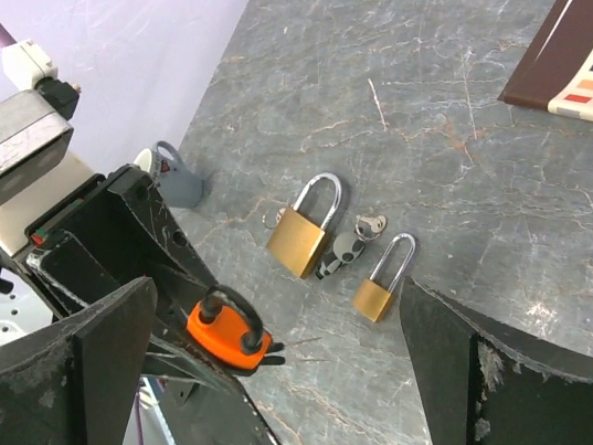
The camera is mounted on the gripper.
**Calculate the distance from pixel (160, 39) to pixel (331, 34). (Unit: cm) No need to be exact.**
Roughly 34cm.

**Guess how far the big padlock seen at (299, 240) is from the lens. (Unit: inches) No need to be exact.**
It's 16in away.

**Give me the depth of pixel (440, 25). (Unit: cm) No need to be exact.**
It's about 39cm away.

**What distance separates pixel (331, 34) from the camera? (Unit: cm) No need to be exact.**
Looks like 50cm.

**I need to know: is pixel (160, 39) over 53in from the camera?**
No

